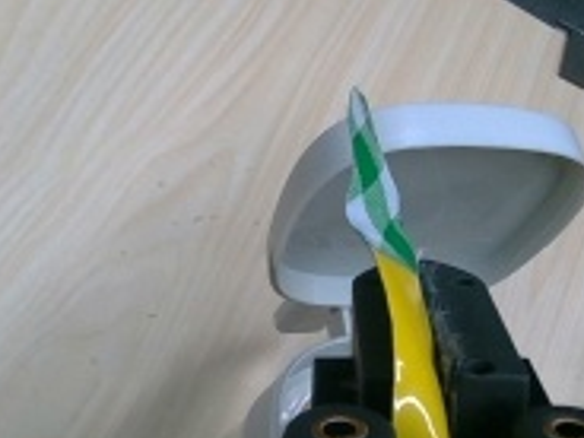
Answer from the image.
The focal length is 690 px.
Operator: What's the depth of the green-and-white checked strip seen at x=369, y=182 in this frame?
Robot: approx. 0.112 m
Operator: Let me know whether the spot at x=77, y=58 is farther from the camera than 0.8 m. Yes or no?
Robot: no
Operator: closest to cam between the spot at x=11, y=30 and the white hinged case seen at x=442, y=207?
Robot: the white hinged case seen at x=442, y=207
Operator: Compute the norm of the vector from the green-and-white checked strip seen at x=369, y=182 to the white hinged case seen at x=442, y=207.
Robot: approx. 0.071 m
Operator: Guess how far the spot at x=7, y=331 is from the lens.
Robot: approx. 0.279 m
Operator: The spot at x=411, y=398 or the spot at x=303, y=74, farther from camera?
Robot: the spot at x=303, y=74
Operator: Depth reading at the spot at x=106, y=30?
Robot: approx. 0.365 m
